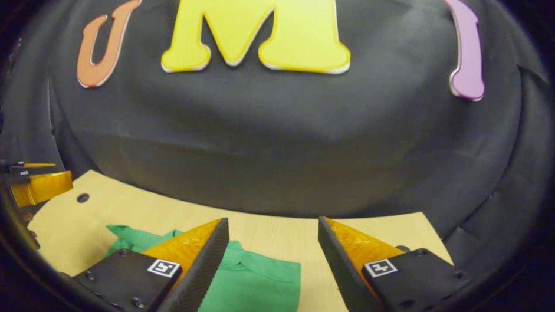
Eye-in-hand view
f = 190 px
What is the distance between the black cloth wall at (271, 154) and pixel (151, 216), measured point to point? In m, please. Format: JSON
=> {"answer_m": 0.351}
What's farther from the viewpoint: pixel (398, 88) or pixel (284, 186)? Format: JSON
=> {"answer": "pixel (284, 186)"}
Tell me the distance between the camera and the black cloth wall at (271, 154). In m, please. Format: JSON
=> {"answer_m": 0.344}
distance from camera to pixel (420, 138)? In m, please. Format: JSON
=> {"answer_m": 0.300}
